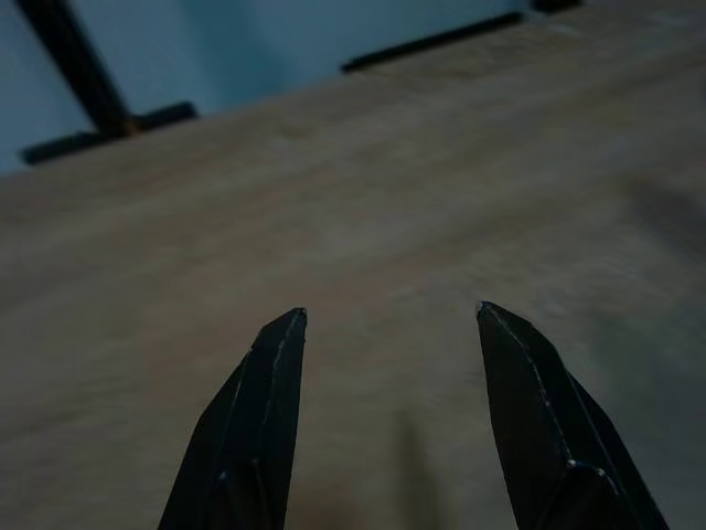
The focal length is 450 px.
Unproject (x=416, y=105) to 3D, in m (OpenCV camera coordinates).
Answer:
(0.050, -0.124, 0.361)

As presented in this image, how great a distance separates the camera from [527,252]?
24.1 centimetres

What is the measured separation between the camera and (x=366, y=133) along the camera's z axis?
341mm

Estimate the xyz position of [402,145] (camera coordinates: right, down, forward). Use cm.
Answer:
(3.4, -8.3, 32.5)

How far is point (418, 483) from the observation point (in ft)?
0.555

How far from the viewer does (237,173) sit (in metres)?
0.325

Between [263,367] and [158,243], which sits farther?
[158,243]

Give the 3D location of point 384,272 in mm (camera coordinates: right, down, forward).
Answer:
(16, 6, 244)

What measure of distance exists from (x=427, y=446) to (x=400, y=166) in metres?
0.189

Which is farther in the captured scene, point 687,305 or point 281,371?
point 687,305

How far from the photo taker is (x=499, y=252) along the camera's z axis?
24.4cm

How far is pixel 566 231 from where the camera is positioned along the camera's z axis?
0.814ft

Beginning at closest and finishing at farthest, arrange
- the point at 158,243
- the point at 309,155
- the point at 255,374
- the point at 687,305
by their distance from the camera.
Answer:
1. the point at 255,374
2. the point at 687,305
3. the point at 158,243
4. the point at 309,155

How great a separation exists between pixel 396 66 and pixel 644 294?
29.3 centimetres

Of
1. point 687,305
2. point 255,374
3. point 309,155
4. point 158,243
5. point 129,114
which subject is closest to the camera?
point 255,374

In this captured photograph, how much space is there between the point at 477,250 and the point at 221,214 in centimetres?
16.2

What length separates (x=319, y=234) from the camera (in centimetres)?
27.0

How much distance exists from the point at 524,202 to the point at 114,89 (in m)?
0.690

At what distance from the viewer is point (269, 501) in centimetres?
7.1

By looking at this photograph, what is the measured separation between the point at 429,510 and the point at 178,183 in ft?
0.877

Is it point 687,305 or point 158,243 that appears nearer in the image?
point 687,305

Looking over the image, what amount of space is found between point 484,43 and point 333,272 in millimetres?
305

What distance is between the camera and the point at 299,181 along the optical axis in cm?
31.0
